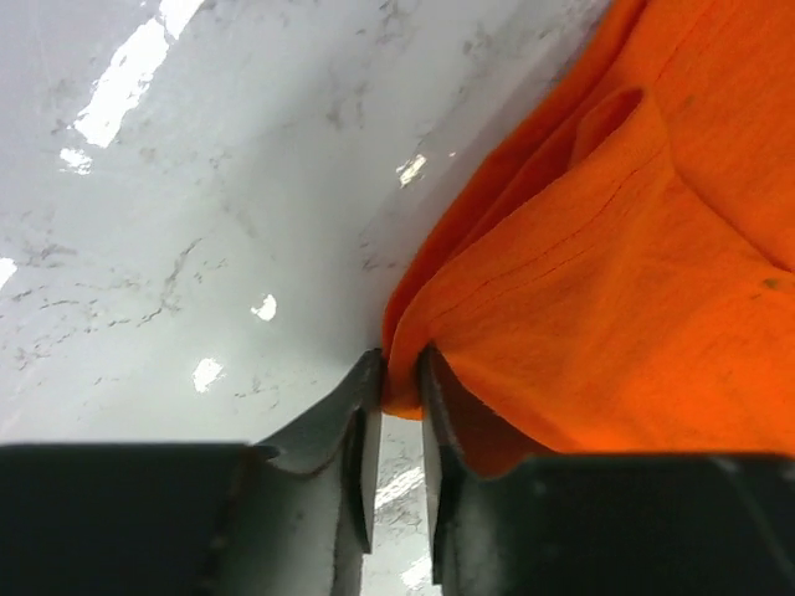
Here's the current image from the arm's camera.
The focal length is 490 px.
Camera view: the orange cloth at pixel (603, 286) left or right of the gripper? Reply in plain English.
To bring the tool in line with the orange cloth at pixel (603, 286), nudge it right.
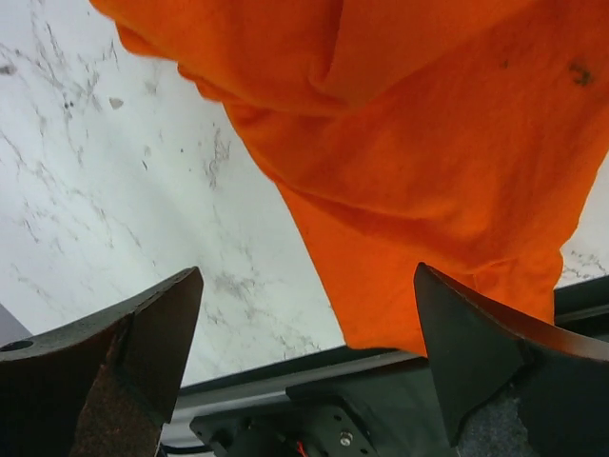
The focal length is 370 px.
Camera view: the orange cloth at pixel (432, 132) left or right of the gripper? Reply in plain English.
To bring the tool in line with the orange cloth at pixel (432, 132), nudge it right.
